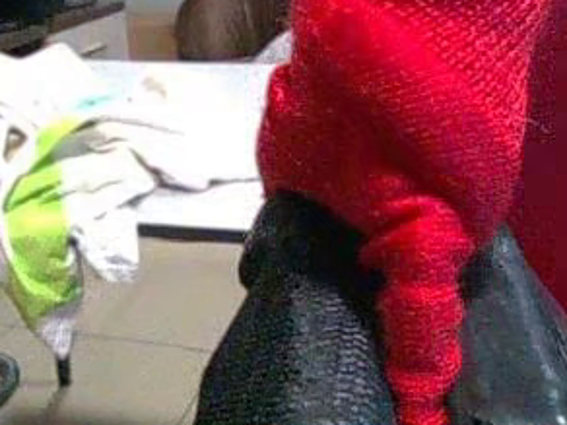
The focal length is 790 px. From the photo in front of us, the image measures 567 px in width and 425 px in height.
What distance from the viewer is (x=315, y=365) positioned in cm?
6.2

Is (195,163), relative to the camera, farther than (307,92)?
Yes

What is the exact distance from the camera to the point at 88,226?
777 mm

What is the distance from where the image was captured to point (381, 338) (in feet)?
0.21

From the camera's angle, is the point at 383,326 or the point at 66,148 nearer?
the point at 383,326

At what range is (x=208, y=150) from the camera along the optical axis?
0.89m

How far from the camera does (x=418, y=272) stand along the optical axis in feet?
0.21

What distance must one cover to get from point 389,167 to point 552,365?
20 mm

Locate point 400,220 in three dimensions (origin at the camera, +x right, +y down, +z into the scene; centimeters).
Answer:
(1.0, 0.1, 6.5)

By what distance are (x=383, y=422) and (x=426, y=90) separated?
28 millimetres

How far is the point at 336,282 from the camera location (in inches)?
2.61

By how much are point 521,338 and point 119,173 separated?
785 mm

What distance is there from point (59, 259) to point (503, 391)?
75.5cm

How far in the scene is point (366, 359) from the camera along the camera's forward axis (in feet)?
0.21

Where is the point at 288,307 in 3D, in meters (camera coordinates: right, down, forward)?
(0.001, 0.008, 0.065)

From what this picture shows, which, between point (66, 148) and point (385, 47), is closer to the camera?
point (385, 47)

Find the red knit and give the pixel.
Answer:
[540, 125]

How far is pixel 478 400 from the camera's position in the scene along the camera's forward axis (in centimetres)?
6.1
